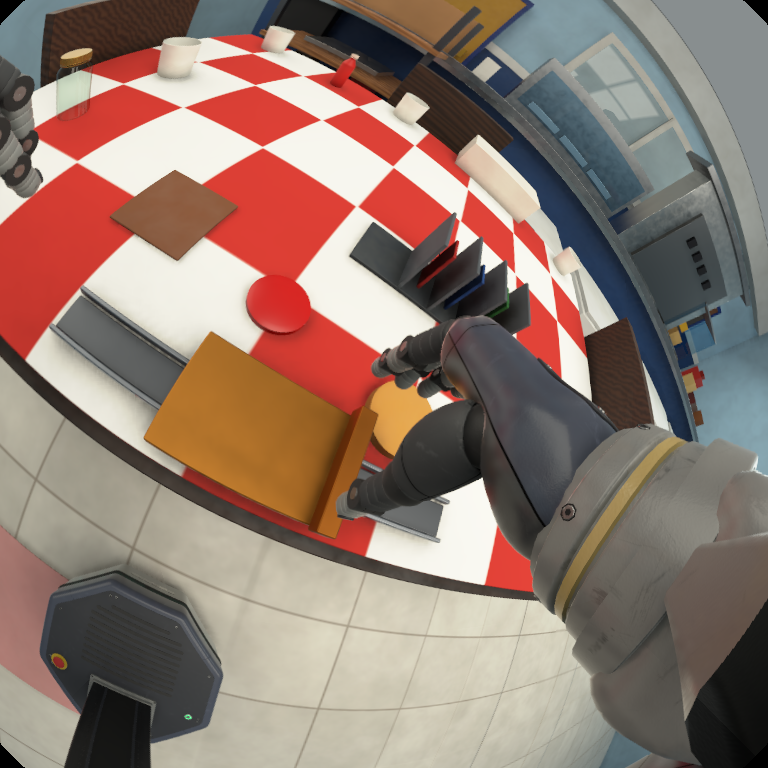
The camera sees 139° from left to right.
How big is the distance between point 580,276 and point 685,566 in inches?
84.48

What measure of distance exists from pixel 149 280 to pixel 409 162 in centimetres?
70.2

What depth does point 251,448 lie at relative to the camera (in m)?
0.26

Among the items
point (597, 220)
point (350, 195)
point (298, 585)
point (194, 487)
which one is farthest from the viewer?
point (597, 220)

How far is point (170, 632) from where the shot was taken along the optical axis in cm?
47.3

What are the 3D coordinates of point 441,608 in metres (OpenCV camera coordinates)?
(0.260, 1.015, 1.168)

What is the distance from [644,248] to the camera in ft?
6.34

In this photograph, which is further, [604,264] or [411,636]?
[604,264]

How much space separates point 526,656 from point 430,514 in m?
2.02

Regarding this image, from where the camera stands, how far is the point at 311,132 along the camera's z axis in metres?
0.51

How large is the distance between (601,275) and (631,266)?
350 millimetres

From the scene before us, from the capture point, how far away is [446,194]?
72.4 centimetres

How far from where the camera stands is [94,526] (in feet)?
1.99

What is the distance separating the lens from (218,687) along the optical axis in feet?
1.53

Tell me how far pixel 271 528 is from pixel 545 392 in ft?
1.06

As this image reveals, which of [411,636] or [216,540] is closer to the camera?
[216,540]

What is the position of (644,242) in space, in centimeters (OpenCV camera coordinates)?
(233.5, -126.8, 196.1)

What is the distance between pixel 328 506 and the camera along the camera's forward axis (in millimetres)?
256

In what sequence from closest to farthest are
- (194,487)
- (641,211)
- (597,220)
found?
1. (194,487)
2. (597,220)
3. (641,211)

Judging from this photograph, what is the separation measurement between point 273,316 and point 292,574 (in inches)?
37.29

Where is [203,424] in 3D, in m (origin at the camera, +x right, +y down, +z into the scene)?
(-0.155, 0.035, 0.240)

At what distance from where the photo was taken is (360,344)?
0.41 meters

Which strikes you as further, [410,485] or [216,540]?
[216,540]
